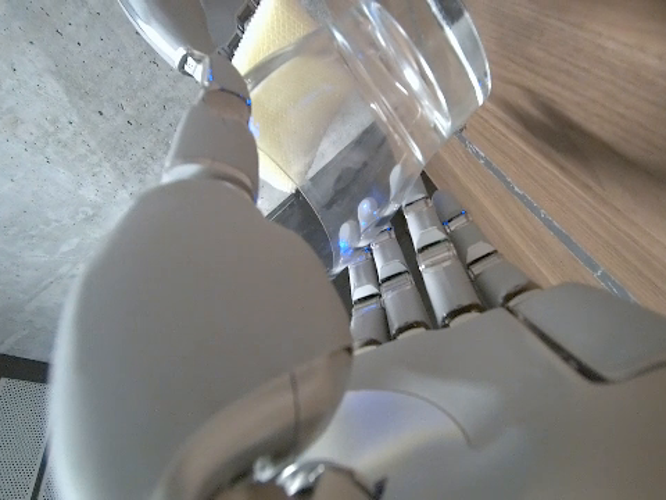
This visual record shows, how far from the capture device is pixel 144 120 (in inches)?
32.68

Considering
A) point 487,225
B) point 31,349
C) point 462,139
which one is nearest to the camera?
point 462,139

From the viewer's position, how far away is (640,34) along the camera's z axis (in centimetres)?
10.5

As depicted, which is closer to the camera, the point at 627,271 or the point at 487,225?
the point at 627,271

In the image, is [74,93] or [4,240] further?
[4,240]

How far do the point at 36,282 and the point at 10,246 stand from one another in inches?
5.65

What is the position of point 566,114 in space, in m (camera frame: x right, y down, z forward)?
(0.131, -0.070, 0.162)

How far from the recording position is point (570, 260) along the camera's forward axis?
243 mm

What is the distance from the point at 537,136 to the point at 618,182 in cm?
6.4

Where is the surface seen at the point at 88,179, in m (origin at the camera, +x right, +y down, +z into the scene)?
(-0.638, -0.168, 0.891)

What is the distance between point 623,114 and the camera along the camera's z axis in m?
0.127

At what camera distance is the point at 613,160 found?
0.145 metres

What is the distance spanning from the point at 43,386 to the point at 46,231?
0.627m

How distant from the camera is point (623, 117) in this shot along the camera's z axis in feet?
0.420

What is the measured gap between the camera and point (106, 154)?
860mm

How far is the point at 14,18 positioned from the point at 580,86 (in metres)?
0.950

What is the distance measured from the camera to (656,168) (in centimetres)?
12.4

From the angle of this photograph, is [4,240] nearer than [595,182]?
No

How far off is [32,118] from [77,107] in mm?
93

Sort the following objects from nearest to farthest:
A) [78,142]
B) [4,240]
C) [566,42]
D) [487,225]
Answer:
[566,42] < [487,225] < [78,142] < [4,240]

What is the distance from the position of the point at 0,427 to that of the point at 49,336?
0.265 m

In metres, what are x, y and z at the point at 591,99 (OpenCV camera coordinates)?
(0.127, -0.068, 0.140)

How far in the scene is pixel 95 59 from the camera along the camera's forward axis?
730 millimetres
